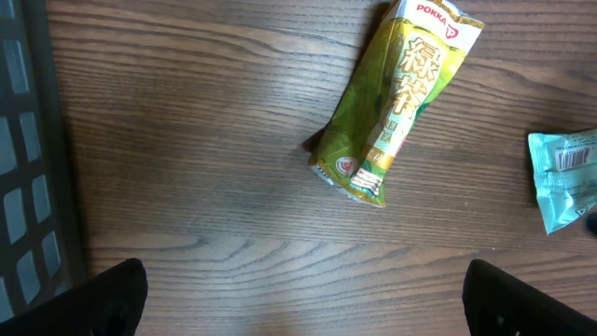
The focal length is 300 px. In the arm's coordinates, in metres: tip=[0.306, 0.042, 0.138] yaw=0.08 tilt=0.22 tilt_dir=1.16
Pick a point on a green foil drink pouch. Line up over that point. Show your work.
Green foil drink pouch: pixel (427, 33)
Spot straight below the gripper: (279, 162)
Gap right in the image ≈ 0.083 m
Gap up in the image ≈ 0.089 m
Image right, in the arm's axes = (cos(yaw), sin(yaw)) = (cos(0.08), sin(0.08)) = (0.997, 0.080)
Image up, in the arm's axes = (-sin(yaw), cos(yaw)) = (-0.080, 0.997)
Move = gap right × image right + gap up × image up = 0.083 × (0.997, 0.080) + 0.089 × (-0.080, 0.997) = (0.076, 0.095) m
Target = tip + move = (0.306, 0.042) + (0.076, 0.095) = (0.382, 0.137) m
Length of the move = √(0.076² + 0.095²) = 0.122 m
Lined up to begin with (within 0.02 m)? 0.122 ≥ 0.02, so no
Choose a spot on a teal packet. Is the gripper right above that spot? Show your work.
Teal packet: pixel (562, 152)
Spot straight below the gripper: (279, 162)
Gap right in the image ≈ 0.241 m
Gap up in the image ≈ 0.007 m
Image right, in the arm's axes = (cos(yaw), sin(yaw)) = (cos(0.08), sin(0.08)) = (0.997, 0.080)
Image up, in the arm's axes = (-sin(yaw), cos(yaw)) = (-0.080, 0.997)
Move = gap right × image right + gap up × image up = 0.241 × (0.997, 0.080) + 0.007 × (-0.080, 0.997) = (0.240, 0.026) m
Target = tip + move = (0.306, 0.042) + (0.240, 0.026) = (0.546, 0.068) m
Length of the move = √(0.240² + 0.026²) = 0.241 m
Lined up (within 0.02 m)? 0.241 ≥ 0.02, so no
